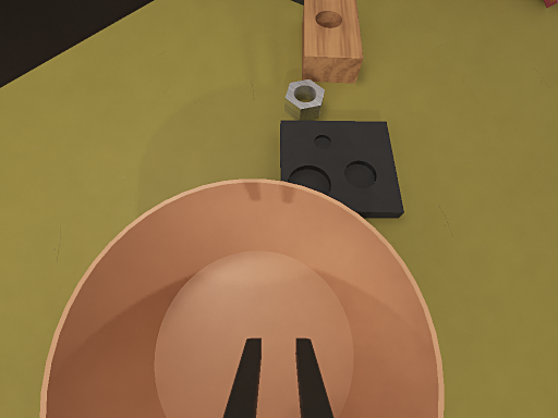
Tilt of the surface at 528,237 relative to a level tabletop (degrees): 0
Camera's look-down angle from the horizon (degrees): 65
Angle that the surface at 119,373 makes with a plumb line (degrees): 19
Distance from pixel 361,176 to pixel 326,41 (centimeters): 14
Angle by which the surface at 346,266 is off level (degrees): 71
